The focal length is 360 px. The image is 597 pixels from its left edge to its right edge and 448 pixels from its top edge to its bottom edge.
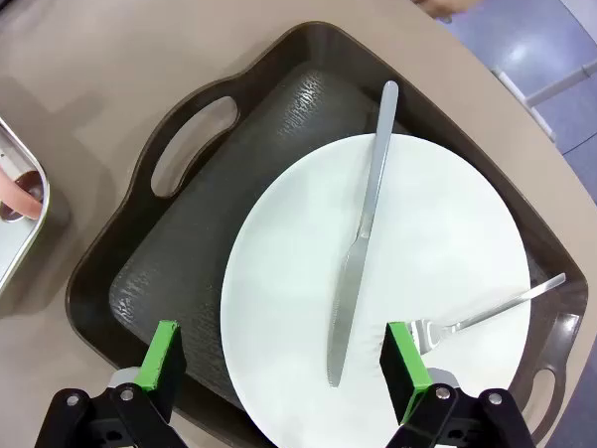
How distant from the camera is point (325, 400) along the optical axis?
22.7cm

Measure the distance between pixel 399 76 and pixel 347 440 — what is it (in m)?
0.271

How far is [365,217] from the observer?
246 mm

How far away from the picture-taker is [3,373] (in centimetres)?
19.0

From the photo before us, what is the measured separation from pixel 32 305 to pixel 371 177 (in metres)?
0.263

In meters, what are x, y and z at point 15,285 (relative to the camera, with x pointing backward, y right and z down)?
(-0.202, -0.206, 0.044)

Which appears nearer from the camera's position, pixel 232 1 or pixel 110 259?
pixel 110 259

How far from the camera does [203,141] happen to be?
0.251 metres

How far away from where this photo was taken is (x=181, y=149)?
0.246 m

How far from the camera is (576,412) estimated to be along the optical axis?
1287 mm

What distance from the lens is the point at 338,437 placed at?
0.220 m

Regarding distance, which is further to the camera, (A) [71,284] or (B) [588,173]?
(B) [588,173]

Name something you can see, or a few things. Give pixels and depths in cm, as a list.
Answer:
- fork (490, 314): 25.7 cm
- knife (358, 254): 24.4 cm

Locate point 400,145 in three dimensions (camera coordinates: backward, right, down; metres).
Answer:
(-0.256, 0.076, -0.058)

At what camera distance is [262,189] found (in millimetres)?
252

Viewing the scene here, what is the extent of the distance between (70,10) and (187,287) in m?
0.272

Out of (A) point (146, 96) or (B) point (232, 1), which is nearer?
(A) point (146, 96)

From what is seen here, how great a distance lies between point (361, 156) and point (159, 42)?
0.186 meters
